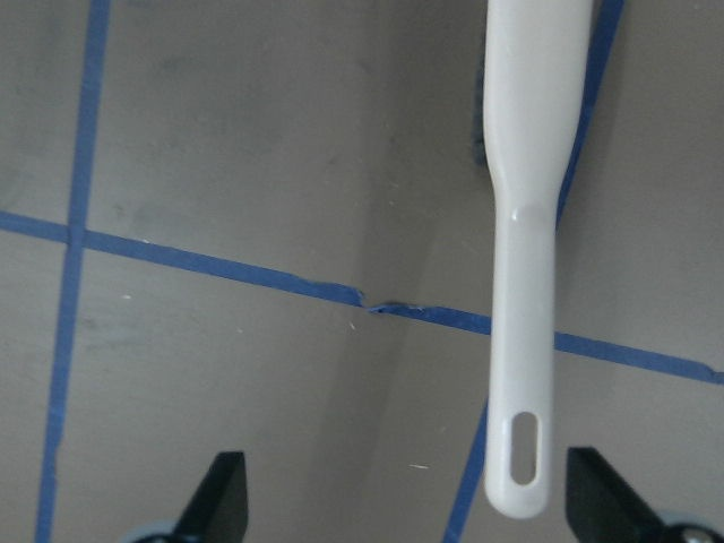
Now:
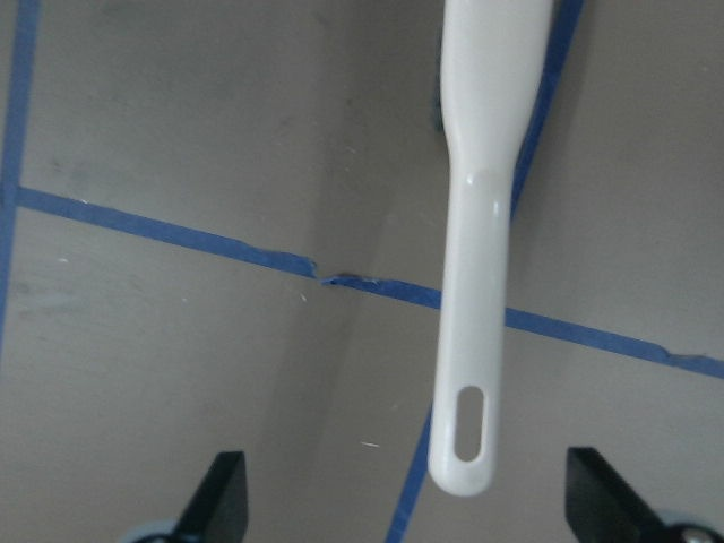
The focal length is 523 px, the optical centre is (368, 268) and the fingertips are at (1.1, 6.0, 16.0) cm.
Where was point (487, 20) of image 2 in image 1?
[527, 65]
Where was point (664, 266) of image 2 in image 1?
[704, 286]
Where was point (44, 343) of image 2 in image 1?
[109, 375]
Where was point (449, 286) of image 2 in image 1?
[499, 317]
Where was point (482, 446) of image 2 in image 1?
[537, 469]
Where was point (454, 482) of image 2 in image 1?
[510, 505]
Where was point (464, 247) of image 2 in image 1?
[512, 278]
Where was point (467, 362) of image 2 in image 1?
[521, 389]
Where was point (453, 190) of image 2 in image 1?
[498, 225]
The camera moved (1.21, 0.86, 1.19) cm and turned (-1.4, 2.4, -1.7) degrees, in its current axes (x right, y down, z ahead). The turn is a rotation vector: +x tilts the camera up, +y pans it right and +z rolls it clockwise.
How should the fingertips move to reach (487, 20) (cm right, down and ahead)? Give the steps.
Same point in image 1: (527, 65)
Lens distortion: small
Corrected for the turn = (527, 65) rotated by (1.4, -2.4, 1.7) degrees = (511, 57)
Disparity in y = 57 - 20 = 37 px
Pixels from centre = 57 - 268 = -211 px
Depth = (focal length * move down - pixels from centre * move ahead) / disparity = (523 * 0.86 - (-211) * 1.19) / 37 = (449.78 - (-251.09)) / 37 = 700.87 / 37 = 18.9 cm
Right of the camera = (x - centre x) * depth / focal length = (487 - 368) * 18.9 / 523 = 4.3 cm
Down from the camera = (y - centre y) * depth / focal length = (20 - 268) * 18.9 / 523 = -9.0 cm
Offset = (right, down, depth) - fingertips = (4.3, -9.0, 18.9) - (1.1, 6.0, 16.0) = (3.2, -15.0, 2.9) cm
Is that point where the fingertips would close? no
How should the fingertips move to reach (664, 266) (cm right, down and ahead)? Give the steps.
Same point in image 1: (704, 286)
Lens distortion: small
Corrected for the turn = (704, 286) rotated by (1.4, -2.4, 1.7) degrees = (673, 282)
Disparity in y = 282 - 266 = 16 px
Pixels from centre = 282 - 268 = 14 px
Depth = (focal length * move down - pixels from centre * move ahead) / disparity = (523 * 0.86 - 14 * 1.19) / 16 = (449.78 - 16.66) / 16 = 433.12 / 16 = 27.1 cm
Right of the camera = (x - centre x) * depth / focal length = (664 - 368) * 27.1 / 523 = 15.3 cm
Down from the camera = (y - centre y) * depth / focal length = (266 - 268) * 27.1 / 523 = -0.1 cm
Offset = (right, down, depth) - fingertips = (15.3, -0.1, 27.1) - (1.1, 6.0, 16.0) = (14.2, -6.1, 11.1) cm
Is that point where the fingertips would close? no
